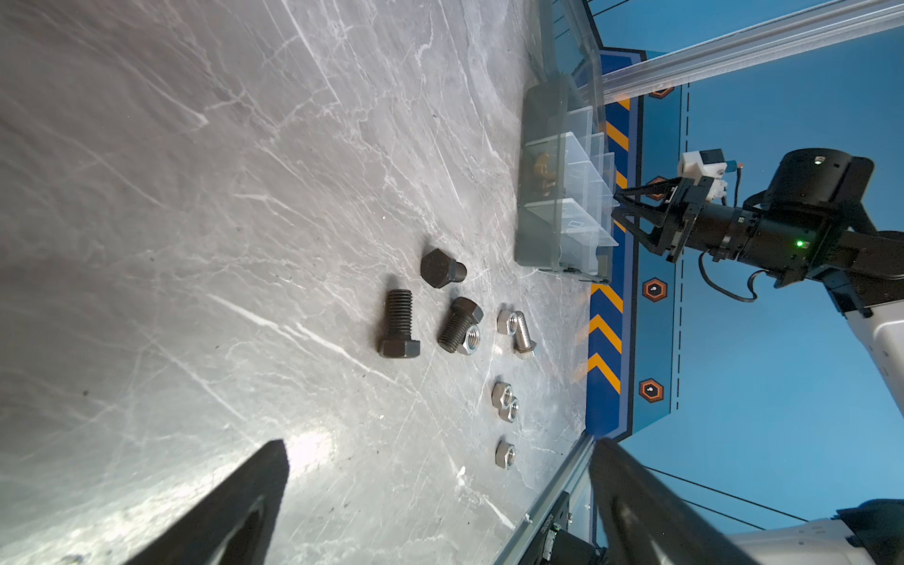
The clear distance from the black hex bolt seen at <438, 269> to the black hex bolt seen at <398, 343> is 1 inch.
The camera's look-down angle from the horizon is 36°.
